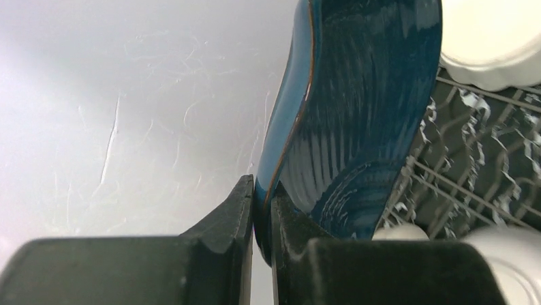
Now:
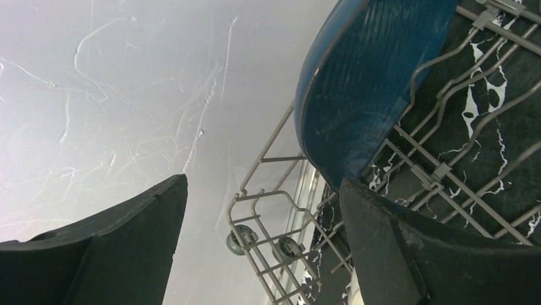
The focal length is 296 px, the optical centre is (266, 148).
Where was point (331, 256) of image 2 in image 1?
hidden
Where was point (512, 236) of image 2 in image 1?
[462, 193]
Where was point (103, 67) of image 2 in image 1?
[197, 122]
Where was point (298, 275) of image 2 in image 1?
hidden
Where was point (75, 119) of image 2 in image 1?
[181, 152]
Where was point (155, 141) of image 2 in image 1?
[223, 168]
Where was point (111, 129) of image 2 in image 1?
[199, 159]
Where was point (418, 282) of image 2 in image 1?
on the gripper
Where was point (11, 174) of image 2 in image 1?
[148, 183]
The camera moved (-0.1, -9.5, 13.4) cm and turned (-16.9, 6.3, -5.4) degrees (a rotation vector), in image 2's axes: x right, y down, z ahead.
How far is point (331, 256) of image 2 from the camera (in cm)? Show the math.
In image 1: hidden, so can't triangulate
Depth by eye: about 33.6 cm
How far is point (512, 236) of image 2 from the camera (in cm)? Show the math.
In image 1: (462, 193)
Lens distortion: small
Corrected for the turn = (462, 193) rotated by (16.9, -6.3, 5.4) degrees = (416, 121)
Disparity in y = 121 - 236 = -115 px
Pixels from centre = 121 - 148 = -27 px
Depth = (focal length * move down - pixels from centre * move ahead) / disparity = (296 * (-9.5) - (-27) * 13.4) / (-115) = (-2812 - (-361.8)) / (-115) = -2450.2 / (-115) = 21.3 cm
